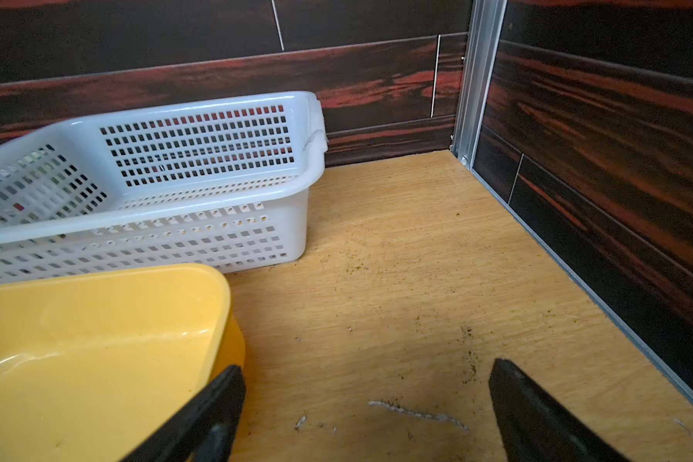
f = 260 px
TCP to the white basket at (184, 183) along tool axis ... 31.8 cm
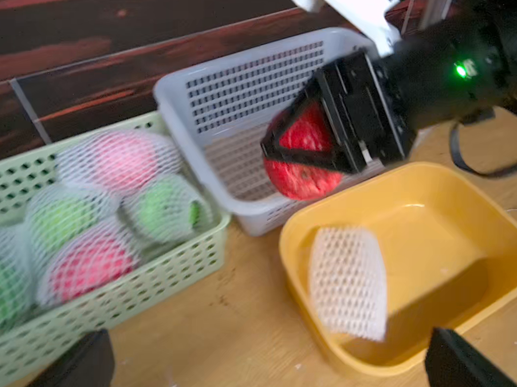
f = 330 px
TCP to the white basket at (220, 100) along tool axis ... 42.4 cm
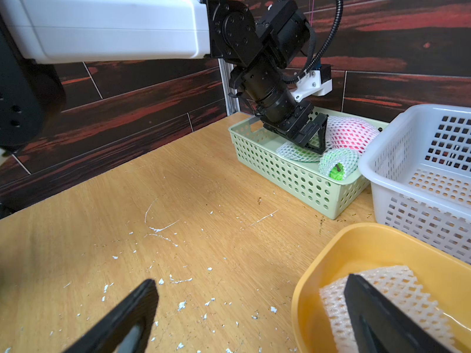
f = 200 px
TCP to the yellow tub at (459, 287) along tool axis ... 7.3 cm
